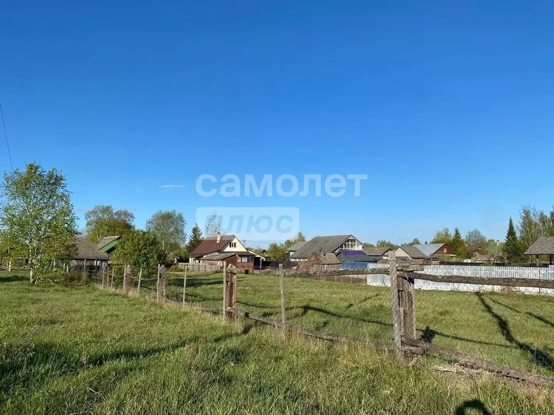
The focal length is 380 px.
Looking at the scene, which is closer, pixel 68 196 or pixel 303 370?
pixel 303 370

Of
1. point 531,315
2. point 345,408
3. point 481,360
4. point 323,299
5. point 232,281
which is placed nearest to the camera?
point 345,408

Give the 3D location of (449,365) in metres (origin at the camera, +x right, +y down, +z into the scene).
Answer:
(2.20, 2.01, 4.88)

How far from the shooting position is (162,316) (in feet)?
32.3

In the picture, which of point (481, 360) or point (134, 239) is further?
point (134, 239)

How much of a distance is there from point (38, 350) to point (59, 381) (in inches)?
69.3

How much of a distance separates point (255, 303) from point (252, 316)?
608cm

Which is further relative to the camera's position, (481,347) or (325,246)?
(325,246)

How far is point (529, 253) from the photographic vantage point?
34562 millimetres

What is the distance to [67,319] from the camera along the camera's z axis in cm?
935

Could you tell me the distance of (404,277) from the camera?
5559 mm

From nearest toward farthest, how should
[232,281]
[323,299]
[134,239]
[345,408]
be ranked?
[345,408]
[232,281]
[323,299]
[134,239]

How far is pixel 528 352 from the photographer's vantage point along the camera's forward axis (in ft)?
24.2

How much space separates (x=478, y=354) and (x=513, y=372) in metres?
1.57

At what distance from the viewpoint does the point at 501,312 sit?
13609 mm

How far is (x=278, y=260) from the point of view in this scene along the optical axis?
74.6m

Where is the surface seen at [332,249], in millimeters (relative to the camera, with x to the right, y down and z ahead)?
(9688, 7325, 66875)

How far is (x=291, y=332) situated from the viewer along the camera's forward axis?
283 inches

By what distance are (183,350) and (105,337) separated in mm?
2236

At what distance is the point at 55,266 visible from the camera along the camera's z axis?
2500 centimetres

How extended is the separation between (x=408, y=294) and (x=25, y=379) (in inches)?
196

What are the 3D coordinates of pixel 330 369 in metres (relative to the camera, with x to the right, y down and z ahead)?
(0.70, 2.13, 5.04)

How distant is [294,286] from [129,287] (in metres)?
13.4
